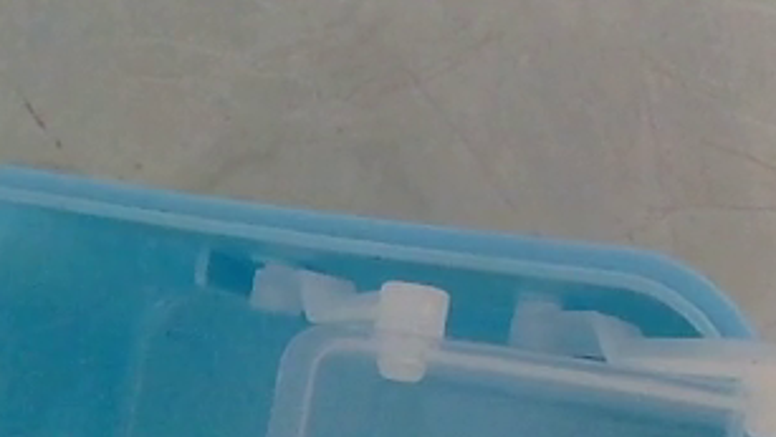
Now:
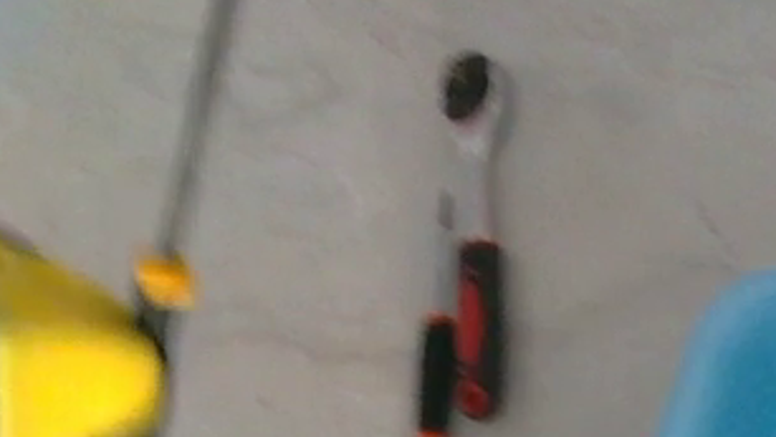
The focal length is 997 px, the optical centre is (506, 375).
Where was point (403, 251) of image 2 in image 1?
out of view
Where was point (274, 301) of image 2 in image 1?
out of view
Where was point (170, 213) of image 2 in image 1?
out of view
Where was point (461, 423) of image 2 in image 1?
out of view
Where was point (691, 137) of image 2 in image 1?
out of view
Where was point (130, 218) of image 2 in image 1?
out of view
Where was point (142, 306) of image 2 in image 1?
out of view
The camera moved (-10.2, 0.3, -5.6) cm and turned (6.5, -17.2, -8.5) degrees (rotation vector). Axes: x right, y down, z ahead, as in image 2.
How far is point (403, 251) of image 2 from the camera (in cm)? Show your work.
In image 1: out of view, so can't triangulate
Depth ≈ 40.2 cm
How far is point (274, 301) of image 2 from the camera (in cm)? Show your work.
In image 1: out of view, so can't triangulate
Depth ≈ 43.0 cm
